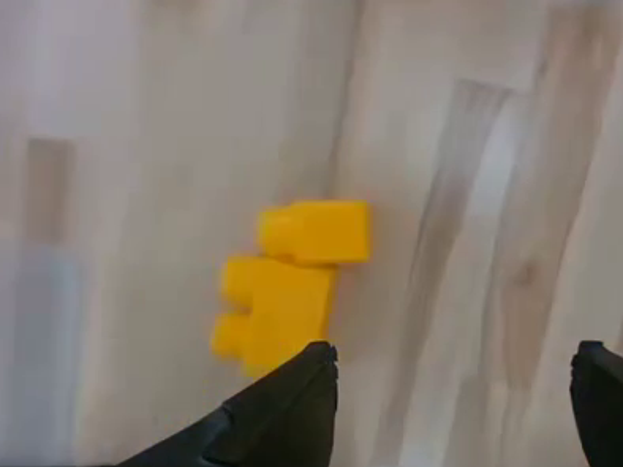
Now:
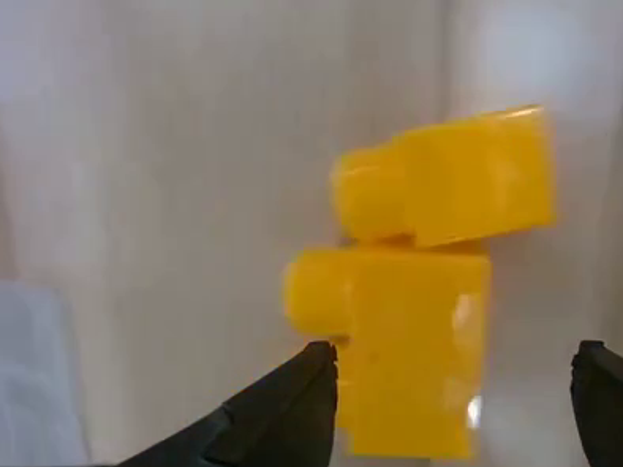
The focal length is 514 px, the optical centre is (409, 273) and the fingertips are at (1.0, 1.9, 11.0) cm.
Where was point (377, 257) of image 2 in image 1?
[273, 265]
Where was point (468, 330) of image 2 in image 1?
[316, 310]
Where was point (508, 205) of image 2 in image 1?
[343, 248]
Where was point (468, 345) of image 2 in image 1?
[315, 319]
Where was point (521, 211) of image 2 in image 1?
[348, 253]
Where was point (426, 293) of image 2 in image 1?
[295, 288]
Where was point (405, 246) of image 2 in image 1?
[290, 261]
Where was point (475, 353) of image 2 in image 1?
[318, 324]
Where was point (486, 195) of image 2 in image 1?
[332, 242]
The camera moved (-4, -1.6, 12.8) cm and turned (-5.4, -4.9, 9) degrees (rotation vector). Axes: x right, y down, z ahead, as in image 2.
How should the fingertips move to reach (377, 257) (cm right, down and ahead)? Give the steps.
In image 1: (273, 265)
Lens distortion: small
Corrected for the turn = (273, 265) rotated by (5.4, 4.9, -9) degrees = (315, 235)
Parallax in x = 315 − 377 = -62 px
Pixels from centre = 315 − 409 = -94 px
Depth = (focal length × move right − pixels from centre × move ahead) ÷ parallax = (514 × (-4) − (-94) × 12.8) ÷ (-62) = (-2056 − (-1203.2)) ÷ (-62) = -852.8 ÷ (-62) = 13.8 cm
Right of the camera = (x − centre x) × depth ÷ focal length = (377 − 409) × 13.8 ÷ 514 = -0.9 cm
Down from the camera = (y − centre y) × depth ÷ focal length = (257 − 273) × 13.8 ÷ 514 = -0.4 cm
Offset = (right, down, depth) − fingertips = (-0.9, -0.4, 13.8) − (1.0, 1.9, 11.0) = (-1.9, -2.3, 2.8) cm
Between the fingers? no
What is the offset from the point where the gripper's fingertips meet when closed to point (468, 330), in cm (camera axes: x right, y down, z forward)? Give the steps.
In image 1: (316, 310)
Lens distortion: small
Corrected for the turn = (316, 310) rotated by (5.4, 4.9, -9) degrees = (364, 272)
Parallax in x = 364 − 468 = -104 px
Pixels from centre = 364 − 409 = -45 px
Depth = (focal length × move right − pixels from centre × move ahead) ÷ parallax = (514 × (-4) − (-45) × 12.8) ÷ (-104) = (-2056 − (-576)) ÷ (-104) = -1480 ÷ (-104) = 14.2 cm
Right of the camera = (x − centre x) × depth ÷ focal length = (468 − 409) × 14.2 ÷ 514 = 1.6 cm
Down from the camera = (y − centre y) × depth ÷ focal length = (330 − 273) × 14.2 ÷ 514 = 1.6 cm
Offset = (right, down, depth) − fingertips = (1.6, 1.6, 14.2) − (1.0, 1.9, 11.0) = (0.6, -0.3, 3.2) cm
Between the fingers? no
